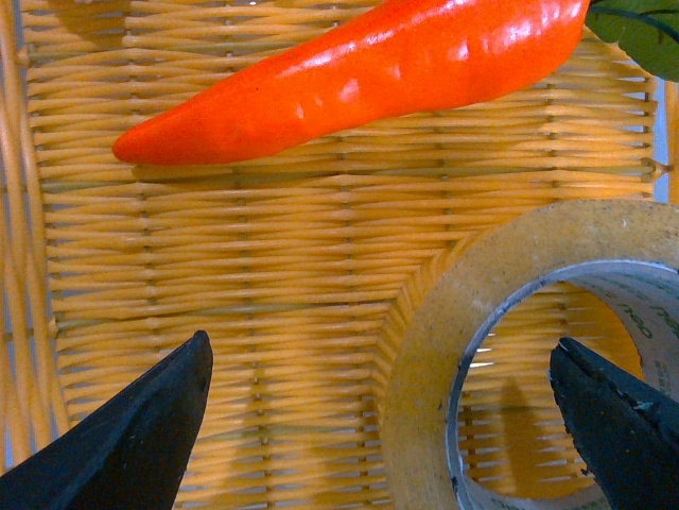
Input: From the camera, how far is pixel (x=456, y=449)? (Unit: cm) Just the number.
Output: 9.7
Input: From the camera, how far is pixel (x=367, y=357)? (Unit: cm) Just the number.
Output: 14.7
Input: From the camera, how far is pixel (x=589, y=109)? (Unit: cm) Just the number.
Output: 14.7
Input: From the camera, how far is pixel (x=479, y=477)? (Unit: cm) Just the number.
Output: 14.9
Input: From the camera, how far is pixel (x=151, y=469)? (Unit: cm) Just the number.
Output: 7.5
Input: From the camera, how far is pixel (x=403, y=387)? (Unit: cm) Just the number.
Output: 9.7
